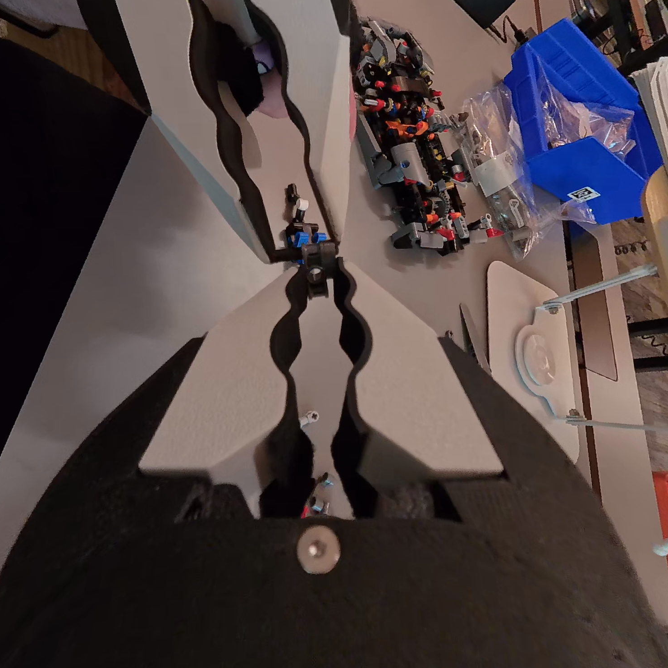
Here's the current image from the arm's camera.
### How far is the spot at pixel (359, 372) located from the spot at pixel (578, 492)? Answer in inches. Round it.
approx. 2 in

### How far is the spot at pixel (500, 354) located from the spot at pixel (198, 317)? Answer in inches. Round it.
approx. 13 in

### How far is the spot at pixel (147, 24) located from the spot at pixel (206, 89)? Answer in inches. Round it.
approx. 1 in

